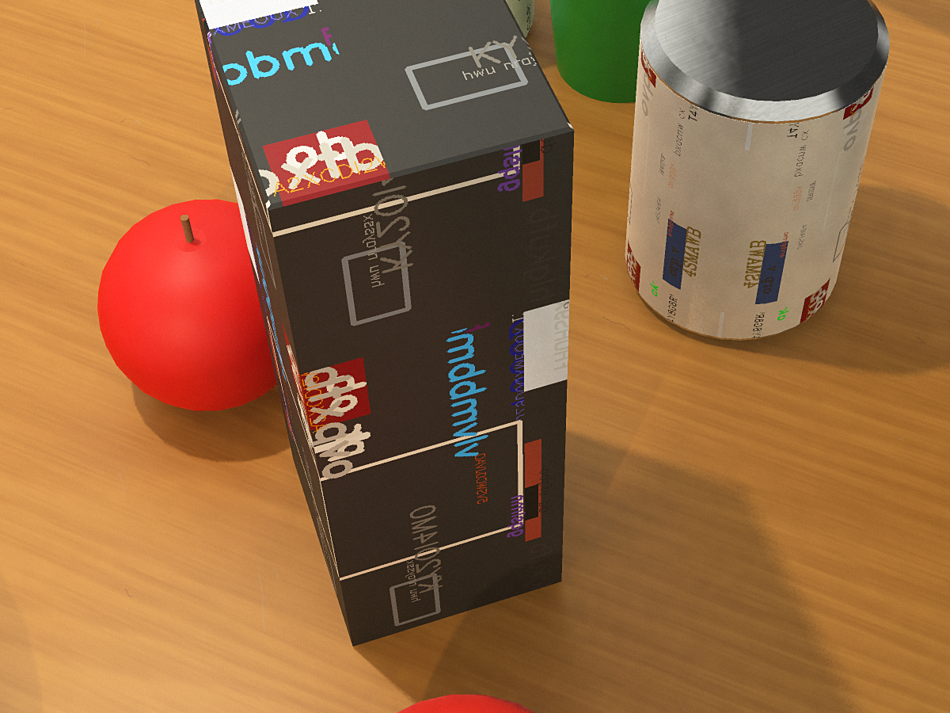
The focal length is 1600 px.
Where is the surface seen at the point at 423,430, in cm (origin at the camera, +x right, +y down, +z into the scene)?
(-1.3, 1.9, 40.4)

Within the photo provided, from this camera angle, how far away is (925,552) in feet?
1.618

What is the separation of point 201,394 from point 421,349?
14.4 centimetres

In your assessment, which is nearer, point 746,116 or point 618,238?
point 746,116

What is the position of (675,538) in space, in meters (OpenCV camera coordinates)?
(0.062, 0.056, 0.499)

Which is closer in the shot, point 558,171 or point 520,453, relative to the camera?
point 558,171

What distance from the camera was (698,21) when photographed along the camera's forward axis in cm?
47.9

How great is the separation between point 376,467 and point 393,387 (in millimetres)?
32

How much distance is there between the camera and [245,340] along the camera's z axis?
0.492 metres

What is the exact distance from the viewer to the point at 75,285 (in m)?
0.568

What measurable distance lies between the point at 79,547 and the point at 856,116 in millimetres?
272

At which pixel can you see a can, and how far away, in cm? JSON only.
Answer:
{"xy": [748, 157], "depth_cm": 47.1}

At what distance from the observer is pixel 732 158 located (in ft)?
1.553

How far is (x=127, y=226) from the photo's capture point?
585 mm

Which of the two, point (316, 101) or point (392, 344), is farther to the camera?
point (392, 344)

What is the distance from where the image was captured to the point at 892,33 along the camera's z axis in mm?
635

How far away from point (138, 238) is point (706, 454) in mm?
193

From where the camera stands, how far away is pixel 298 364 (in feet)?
1.206
